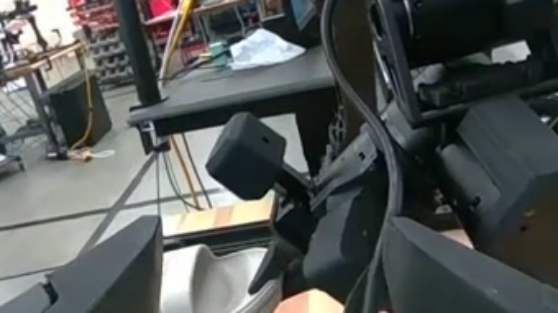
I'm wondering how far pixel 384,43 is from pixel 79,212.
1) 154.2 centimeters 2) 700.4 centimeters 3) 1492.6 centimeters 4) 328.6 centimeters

4

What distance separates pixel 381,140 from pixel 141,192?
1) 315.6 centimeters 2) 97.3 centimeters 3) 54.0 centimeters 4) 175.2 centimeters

1

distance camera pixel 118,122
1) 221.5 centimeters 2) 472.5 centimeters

2

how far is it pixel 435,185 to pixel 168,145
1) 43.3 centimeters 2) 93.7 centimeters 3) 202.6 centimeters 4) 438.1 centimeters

2

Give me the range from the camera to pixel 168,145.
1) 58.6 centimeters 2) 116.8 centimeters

2

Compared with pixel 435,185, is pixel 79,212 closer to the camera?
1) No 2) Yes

1

